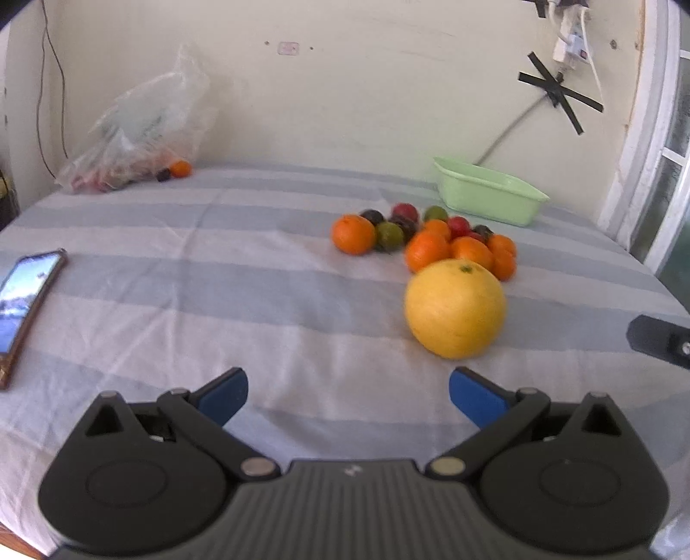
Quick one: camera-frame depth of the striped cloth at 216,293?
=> That's 0.220 metres.
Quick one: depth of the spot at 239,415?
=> That's 0.150 metres.
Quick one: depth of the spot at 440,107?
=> That's 0.483 metres.
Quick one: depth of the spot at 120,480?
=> That's 0.046 metres.
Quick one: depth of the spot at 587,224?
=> That's 0.528 metres.
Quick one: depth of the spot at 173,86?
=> That's 0.370 metres.
